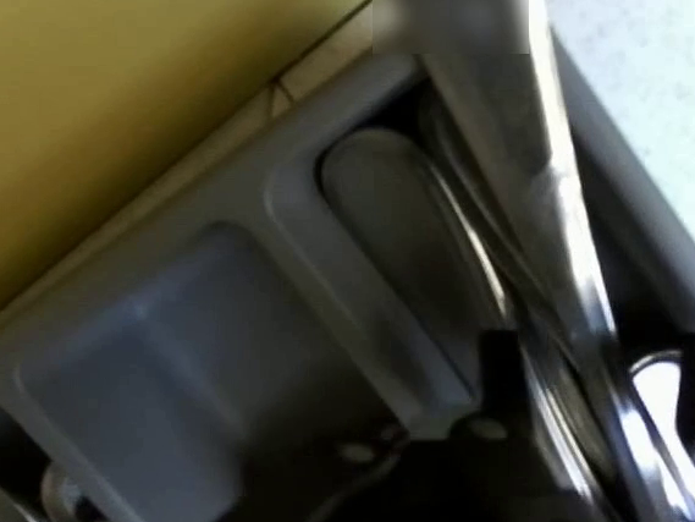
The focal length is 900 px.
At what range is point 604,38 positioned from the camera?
0.627 feet

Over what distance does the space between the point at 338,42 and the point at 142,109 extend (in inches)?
1.81

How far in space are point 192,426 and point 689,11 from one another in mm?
145

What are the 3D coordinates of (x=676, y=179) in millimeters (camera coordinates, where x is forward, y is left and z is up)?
(198, -74, 19)

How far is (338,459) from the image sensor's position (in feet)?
0.38

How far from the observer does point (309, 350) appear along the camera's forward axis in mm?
213

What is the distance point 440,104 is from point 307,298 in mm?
44

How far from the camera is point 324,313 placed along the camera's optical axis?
0.17 meters

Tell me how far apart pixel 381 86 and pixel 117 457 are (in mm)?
95

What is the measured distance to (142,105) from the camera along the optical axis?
0.670 ft

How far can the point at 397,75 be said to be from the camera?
6.25 inches

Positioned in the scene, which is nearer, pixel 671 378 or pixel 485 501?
pixel 485 501

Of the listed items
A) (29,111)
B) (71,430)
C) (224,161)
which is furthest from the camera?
(29,111)

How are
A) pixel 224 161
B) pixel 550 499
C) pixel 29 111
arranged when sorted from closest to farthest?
pixel 550 499, pixel 224 161, pixel 29 111

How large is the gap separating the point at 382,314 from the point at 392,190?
0.03 metres

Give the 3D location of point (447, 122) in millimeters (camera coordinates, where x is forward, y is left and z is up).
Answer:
(169, -19, 26)

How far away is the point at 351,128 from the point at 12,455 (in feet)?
0.37

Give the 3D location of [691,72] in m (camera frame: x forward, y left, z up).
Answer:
(0.191, -0.075, 0.041)

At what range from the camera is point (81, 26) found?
0.658ft

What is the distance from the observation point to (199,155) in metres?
0.21

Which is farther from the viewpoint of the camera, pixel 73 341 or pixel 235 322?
pixel 235 322

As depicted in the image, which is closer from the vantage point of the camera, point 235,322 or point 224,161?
point 224,161

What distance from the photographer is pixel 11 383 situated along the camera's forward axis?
0.596 ft
